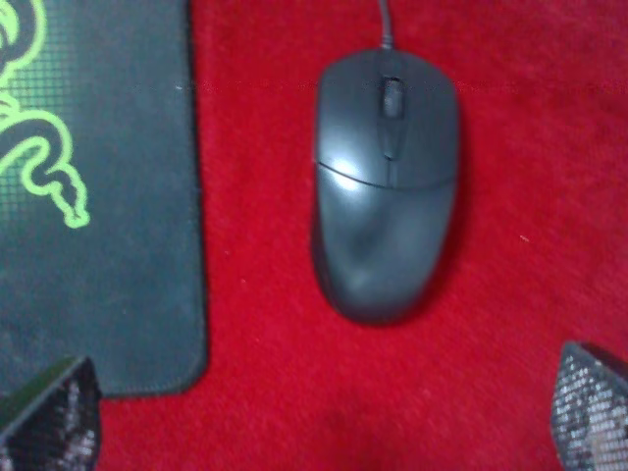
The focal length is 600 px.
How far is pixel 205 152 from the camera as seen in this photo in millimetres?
259

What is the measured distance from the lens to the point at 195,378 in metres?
0.26

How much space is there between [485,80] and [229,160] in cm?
11.9

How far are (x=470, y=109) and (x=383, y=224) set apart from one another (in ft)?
0.25

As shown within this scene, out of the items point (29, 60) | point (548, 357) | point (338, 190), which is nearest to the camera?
point (338, 190)

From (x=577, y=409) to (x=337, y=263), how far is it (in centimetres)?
12.9

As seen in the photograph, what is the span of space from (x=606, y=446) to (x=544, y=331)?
0.17 meters

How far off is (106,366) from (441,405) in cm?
14.6

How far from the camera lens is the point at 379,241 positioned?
232 millimetres

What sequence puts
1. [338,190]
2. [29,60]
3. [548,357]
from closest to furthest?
[338,190] → [29,60] → [548,357]

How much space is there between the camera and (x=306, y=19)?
26.1 cm

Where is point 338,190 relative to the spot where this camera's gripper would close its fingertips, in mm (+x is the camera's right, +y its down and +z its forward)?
(6, -47, 110)

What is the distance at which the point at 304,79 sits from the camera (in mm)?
261

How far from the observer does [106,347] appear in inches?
10.03

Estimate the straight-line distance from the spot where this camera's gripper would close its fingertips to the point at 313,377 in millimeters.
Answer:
147

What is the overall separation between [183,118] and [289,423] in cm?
14.0

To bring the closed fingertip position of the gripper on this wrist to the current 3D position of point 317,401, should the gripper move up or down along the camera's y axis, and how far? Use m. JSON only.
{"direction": "down", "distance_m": 0.043}

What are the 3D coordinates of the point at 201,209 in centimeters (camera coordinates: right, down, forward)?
(-4.9, -1.1, 25.9)

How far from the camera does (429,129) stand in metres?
0.24

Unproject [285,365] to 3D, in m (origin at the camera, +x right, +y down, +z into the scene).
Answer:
(-0.014, 0.057, 0.263)

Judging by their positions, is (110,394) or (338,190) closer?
(338,190)

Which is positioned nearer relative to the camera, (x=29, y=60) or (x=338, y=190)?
(x=338, y=190)

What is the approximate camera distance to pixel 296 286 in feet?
0.86

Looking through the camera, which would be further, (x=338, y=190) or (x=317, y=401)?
(x=317, y=401)

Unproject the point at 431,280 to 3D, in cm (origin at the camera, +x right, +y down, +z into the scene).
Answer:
(5.1, 2.0, 26.6)

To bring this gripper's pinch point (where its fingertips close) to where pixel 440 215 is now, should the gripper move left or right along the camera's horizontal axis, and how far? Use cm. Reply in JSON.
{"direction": "right", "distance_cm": 4.6}

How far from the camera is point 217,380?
0.855ft
